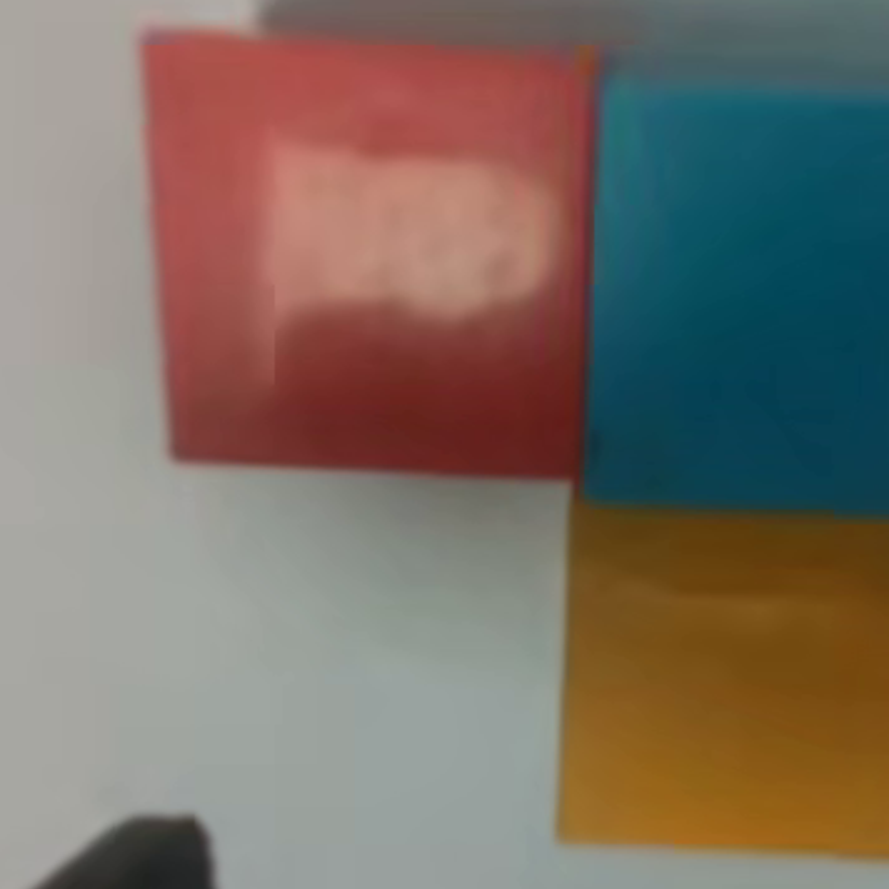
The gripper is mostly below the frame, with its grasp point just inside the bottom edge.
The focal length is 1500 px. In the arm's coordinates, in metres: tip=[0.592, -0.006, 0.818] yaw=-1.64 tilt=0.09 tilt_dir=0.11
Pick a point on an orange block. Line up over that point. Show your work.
Orange block: pixel (747, 672)
Going straight down, the gripper lands at: (718, 681)
Offset right in the image ≈ 0.003 m
Offset up in the image ≈ 0.001 m
Image right, in the arm's axes = (cos(yaw), sin(yaw)) = (cos(-1.64), sin(-1.64)) = (-0.069, -0.998)
Image up, in the arm's axes = (-sin(yaw), cos(yaw)) = (0.998, -0.069)
Move = offset right × image right + offset up × image up = 0.003 × (-0.069, -0.998) + 0.001 × (0.998, -0.069) = (0.001, -0.003) m
Goal = tip + move = (0.592, -0.006) + (0.001, -0.003) = (0.593, -0.009) m
Distance to move = √(0.001² + (-0.003)²) = 0.003 m
Lined up already (within 0.02 m)? 0.003 < 0.02, so yes
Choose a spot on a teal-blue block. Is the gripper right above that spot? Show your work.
Teal-blue block: pixel (797, 298)
Going straight down, the gripper lands at: (718, 681)
Offset right in the image ≈ 0.007 m
Offset up in the image ≈ 0.041 m
Image right, in the arm's axes = (cos(yaw), sin(yaw)) = (cos(-1.64), sin(-1.64)) = (-0.069, -0.998)
Image up, in the arm's axes = (-sin(yaw), cos(yaw)) = (0.998, -0.069)
Move = offset right × image right + offset up × image up = 0.007 × (-0.069, -0.998) + 0.041 × (0.998, -0.069) = (0.040, -0.010) m
Goal = tip + move = (0.592, -0.006) + (0.040, -0.010) = (0.632, -0.016) m
Distance to move = √(0.040² + (-0.010)²) = 0.041 m
Lined up (within 0.02 m)? 0.041 ≥ 0.02, so no
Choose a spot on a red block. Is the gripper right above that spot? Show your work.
Red block: pixel (378, 248)
Going straight down, the gripper lands at: (718, 681)
Offset right in the image ≈ -0.032 m
Offset up in the image ≈ 0.046 m
Image right, in the arm's axes = (cos(yaw), sin(yaw)) = (cos(-1.64), sin(-1.64)) = (-0.069, -0.998)
Image up, in the arm's axes = (-sin(yaw), cos(yaw)) = (0.998, -0.069)
Move = offset right × image right + offset up × image up = -0.032 × (-0.069, -0.998) + 0.046 × (0.998, -0.069) = (0.048, 0.029) m
Goal = tip + move = (0.592, -0.006) + (0.048, 0.029) = (0.640, 0.023) m
Distance to move = √(0.048² + 0.029²) = 0.056 m
Lined up (within 0.02 m)? 0.056 ≥ 0.02, so no
